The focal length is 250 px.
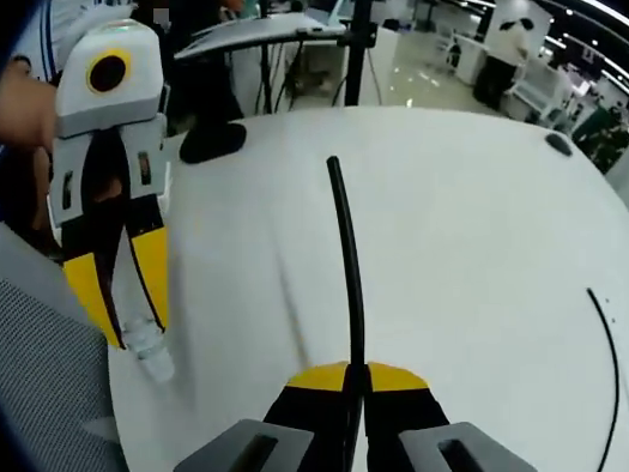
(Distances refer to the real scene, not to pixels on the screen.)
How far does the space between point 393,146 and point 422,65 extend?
4251 mm

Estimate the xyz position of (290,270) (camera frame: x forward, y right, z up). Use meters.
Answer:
(0.218, -0.021, -0.029)

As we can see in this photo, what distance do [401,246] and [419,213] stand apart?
0.172 ft

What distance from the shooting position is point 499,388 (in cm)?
14.3

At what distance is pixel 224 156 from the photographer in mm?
317

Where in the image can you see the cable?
[348,254]

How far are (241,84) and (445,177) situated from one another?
1510 millimetres

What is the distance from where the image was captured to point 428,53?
3446 mm

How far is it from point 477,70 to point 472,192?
12.598 feet

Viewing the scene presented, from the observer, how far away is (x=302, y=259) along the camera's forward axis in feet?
0.736

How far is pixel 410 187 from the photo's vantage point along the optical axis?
0.929 feet

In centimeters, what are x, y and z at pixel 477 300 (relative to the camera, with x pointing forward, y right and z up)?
(19.6, 15.0, -6.0)

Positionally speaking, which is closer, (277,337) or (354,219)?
(277,337)

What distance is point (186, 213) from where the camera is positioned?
25.7cm

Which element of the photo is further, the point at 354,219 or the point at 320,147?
the point at 320,147

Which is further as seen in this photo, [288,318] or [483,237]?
[483,237]

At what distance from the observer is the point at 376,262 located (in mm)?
222

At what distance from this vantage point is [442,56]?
319.0 centimetres
